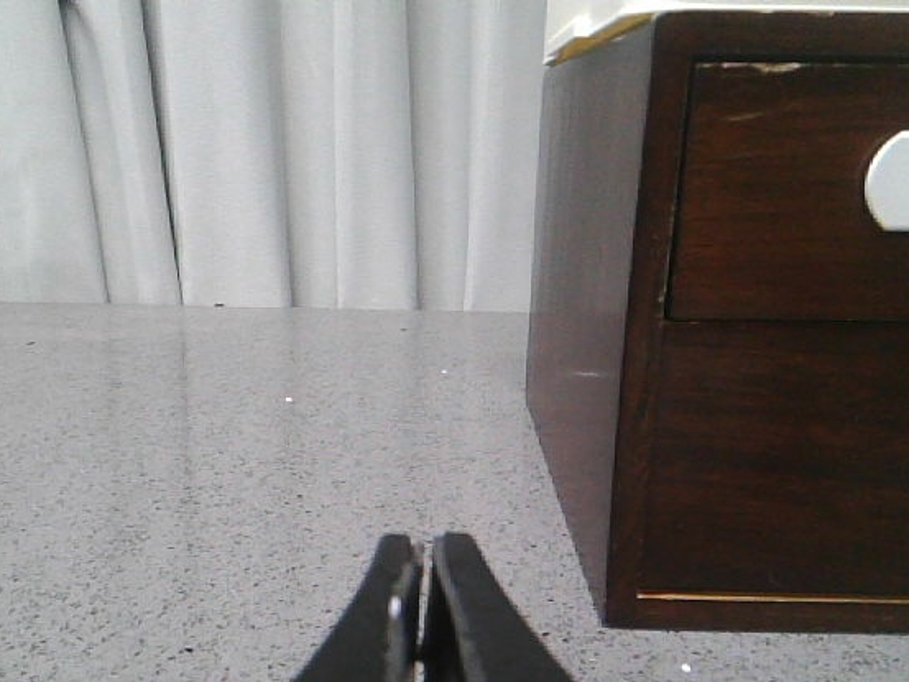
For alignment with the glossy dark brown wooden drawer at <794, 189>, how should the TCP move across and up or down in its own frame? Right: 11.7 centimetres and up: 3.3 centimetres.
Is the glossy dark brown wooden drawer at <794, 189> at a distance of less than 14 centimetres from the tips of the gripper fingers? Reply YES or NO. NO.
